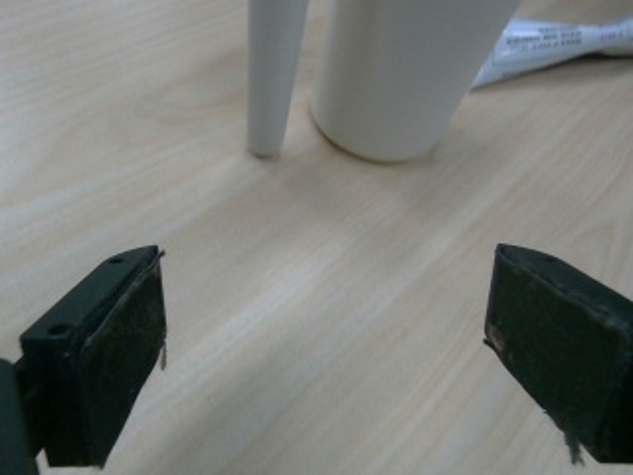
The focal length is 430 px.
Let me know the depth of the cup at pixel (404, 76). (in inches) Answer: 6.9
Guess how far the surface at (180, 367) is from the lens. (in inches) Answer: 5.6
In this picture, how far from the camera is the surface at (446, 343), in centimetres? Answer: 16.7
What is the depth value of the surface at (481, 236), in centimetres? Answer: 20.2
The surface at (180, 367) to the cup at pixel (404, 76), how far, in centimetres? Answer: 13.9
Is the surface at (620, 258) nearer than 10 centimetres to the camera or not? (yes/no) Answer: No.
